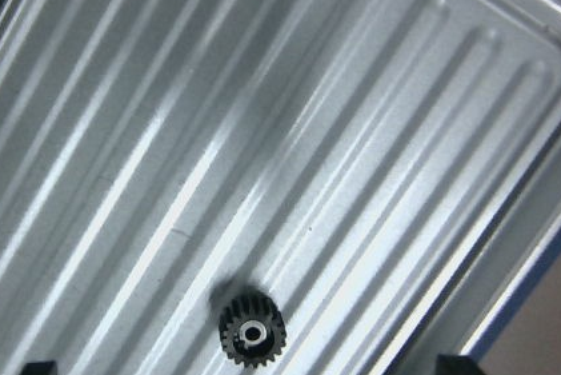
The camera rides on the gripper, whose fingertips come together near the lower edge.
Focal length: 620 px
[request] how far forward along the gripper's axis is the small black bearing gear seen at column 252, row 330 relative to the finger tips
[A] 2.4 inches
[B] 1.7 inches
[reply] [B]
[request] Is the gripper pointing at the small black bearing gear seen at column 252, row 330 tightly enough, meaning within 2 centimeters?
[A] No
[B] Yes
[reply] [B]
